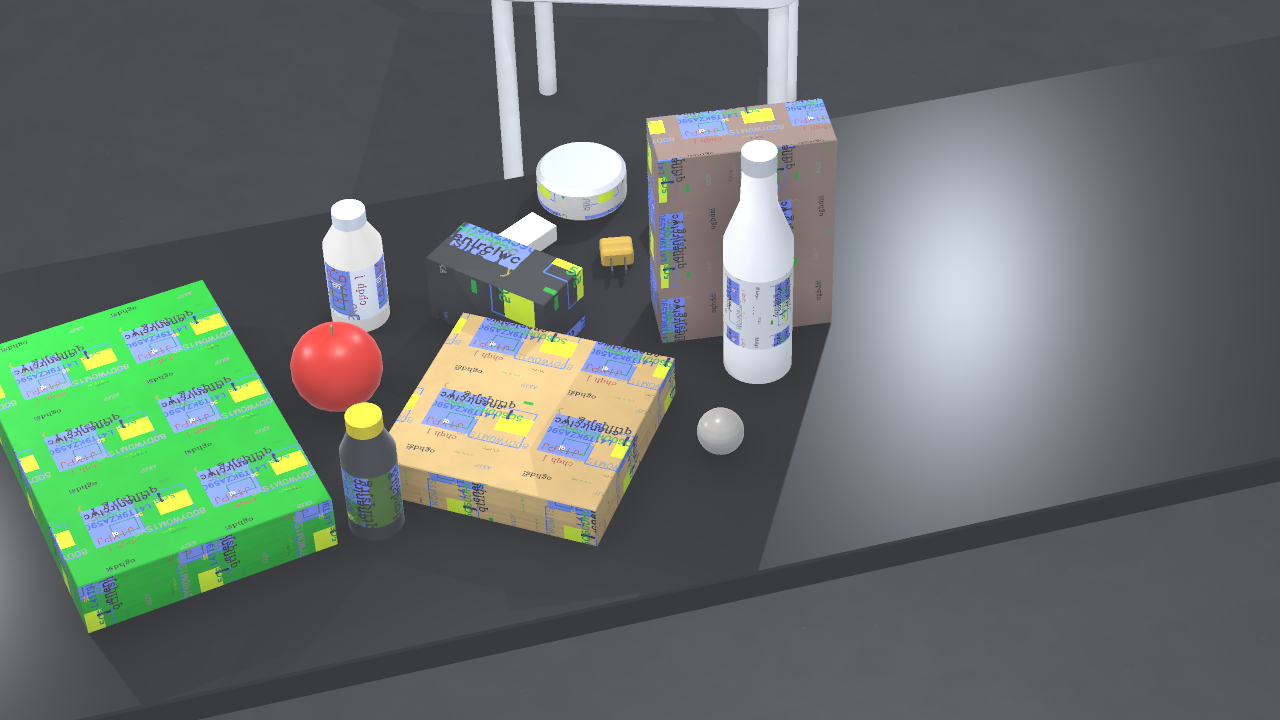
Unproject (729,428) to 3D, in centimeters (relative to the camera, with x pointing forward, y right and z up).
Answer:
(217.4, 7.5, -5.7)

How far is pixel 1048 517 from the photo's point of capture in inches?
84.60

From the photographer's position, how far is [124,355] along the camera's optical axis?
223.3cm

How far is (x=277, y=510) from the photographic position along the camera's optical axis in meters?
2.086

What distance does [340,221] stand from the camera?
2.261 m

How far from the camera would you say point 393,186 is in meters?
3.946

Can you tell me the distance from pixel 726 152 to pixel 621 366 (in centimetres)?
20.5

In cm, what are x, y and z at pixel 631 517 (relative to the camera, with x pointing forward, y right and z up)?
(214.6, -0.7, -13.0)

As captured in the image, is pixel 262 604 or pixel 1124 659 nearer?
pixel 262 604

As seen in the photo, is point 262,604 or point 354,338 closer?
point 262,604

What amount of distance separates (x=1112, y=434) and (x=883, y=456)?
0.197 metres

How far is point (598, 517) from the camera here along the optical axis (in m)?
2.106

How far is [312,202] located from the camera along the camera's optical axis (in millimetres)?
3921

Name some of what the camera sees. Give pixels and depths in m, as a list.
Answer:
- box (530,427): 2.169 m

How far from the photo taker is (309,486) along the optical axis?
2.106 m

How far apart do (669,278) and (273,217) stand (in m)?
1.739

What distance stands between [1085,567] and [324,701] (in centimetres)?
97.6
